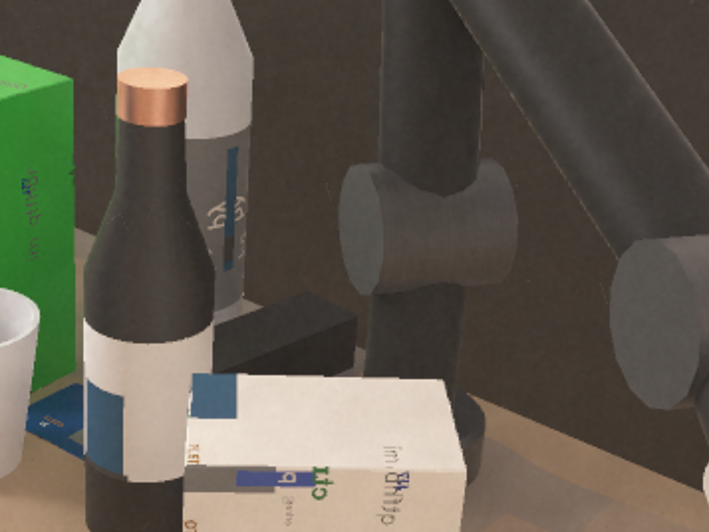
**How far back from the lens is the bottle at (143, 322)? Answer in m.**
0.648m

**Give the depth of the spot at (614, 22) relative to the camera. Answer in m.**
0.976m

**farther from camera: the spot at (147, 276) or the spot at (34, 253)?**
The spot at (34, 253)

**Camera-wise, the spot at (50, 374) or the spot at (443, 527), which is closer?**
The spot at (443, 527)

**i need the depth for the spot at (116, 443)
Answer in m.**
0.678m

